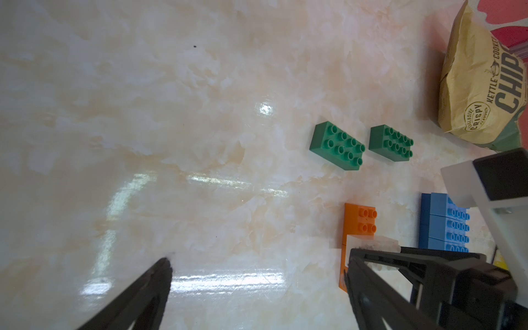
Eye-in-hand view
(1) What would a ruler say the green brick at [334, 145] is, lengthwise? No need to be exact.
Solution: 66 millimetres.
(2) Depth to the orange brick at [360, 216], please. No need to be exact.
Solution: 222 millimetres.
